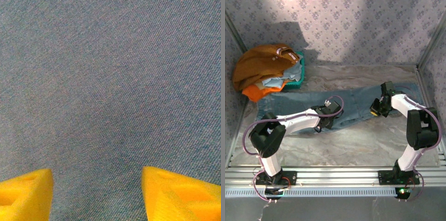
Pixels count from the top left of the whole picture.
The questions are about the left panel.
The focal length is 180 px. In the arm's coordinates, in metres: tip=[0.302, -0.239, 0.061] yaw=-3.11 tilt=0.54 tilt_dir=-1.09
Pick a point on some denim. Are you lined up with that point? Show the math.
Denim: pixel (95, 89)
Where the gripper would land: (109, 158)
Offset right in the picture ≈ -0.010 m
Offset up in the picture ≈ 0.050 m
Picture right, in the arm's axes = (cos(yaw), sin(yaw)) = (cos(-3.11), sin(-3.11)) = (-1.000, -0.032)
Picture up, in the arm's axes = (-sin(yaw), cos(yaw)) = (0.032, -1.000)
Move = offset right × picture right + offset up × picture up = -0.010 × (-1.000, -0.032) + 0.050 × (0.032, -1.000) = (0.012, -0.050) m
New position = tip + move = (0.302, -0.239) + (0.012, -0.050) = (0.314, -0.289) m
Length of the move = √(0.012² + (-0.050)²) = 0.051 m
Lined up (within 0.02 m)? 0.051 ≥ 0.02, so no
